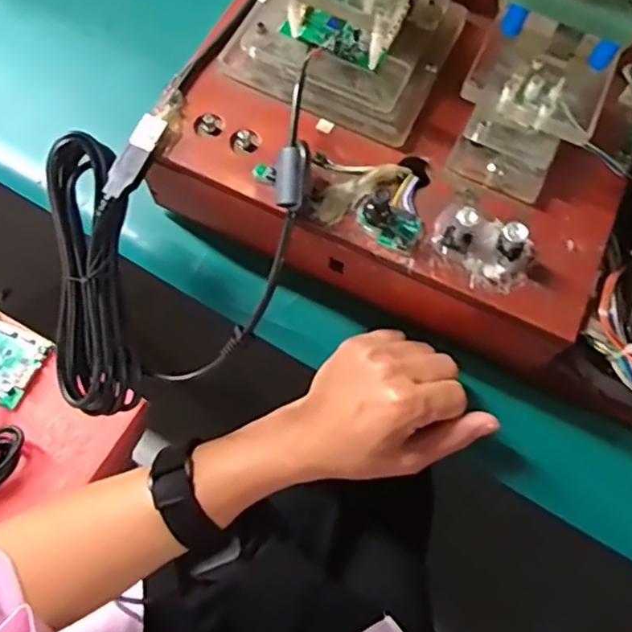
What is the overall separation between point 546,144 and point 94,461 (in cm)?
41.3

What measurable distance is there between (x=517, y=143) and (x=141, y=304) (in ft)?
1.02

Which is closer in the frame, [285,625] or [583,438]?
[583,438]

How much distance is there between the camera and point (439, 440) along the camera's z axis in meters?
0.33

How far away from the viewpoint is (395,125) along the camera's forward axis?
32.2 cm

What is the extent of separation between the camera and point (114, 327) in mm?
322

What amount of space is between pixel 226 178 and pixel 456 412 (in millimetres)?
172

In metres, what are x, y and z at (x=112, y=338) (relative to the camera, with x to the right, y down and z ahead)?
(-0.104, 0.011, 0.322)

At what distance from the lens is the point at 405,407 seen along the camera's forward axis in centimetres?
31.3

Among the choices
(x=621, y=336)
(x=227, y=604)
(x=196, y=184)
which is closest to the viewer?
(x=621, y=336)

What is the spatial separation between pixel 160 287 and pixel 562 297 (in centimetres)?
30.7

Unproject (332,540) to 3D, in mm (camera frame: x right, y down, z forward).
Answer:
(17, 215, 619)

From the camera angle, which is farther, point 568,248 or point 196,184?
point 196,184

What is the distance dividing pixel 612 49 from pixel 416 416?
207 mm

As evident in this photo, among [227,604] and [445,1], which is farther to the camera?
[227,604]

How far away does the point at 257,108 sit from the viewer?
1.104 ft

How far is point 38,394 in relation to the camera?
1.714 feet

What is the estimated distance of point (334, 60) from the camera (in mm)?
317

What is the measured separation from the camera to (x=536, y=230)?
0.31 m

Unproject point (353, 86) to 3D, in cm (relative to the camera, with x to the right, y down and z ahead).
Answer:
(2.0, -12.2, 31.7)

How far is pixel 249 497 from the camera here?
1.180ft

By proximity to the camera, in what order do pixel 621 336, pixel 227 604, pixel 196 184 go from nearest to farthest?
pixel 621 336 < pixel 196 184 < pixel 227 604

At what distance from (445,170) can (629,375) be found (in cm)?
14.0
